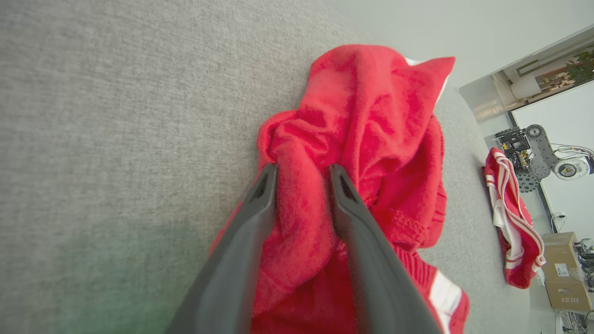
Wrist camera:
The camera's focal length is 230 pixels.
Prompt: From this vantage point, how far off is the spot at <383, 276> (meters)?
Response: 0.060 meters.

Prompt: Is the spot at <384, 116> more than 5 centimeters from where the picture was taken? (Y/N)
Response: Y.

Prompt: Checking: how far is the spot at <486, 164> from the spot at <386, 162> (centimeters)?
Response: 31.2 centimeters.

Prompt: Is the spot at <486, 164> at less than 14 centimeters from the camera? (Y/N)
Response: N.

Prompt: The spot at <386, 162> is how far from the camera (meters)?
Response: 0.113 meters.

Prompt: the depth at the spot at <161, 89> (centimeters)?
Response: 9.7 centimeters.

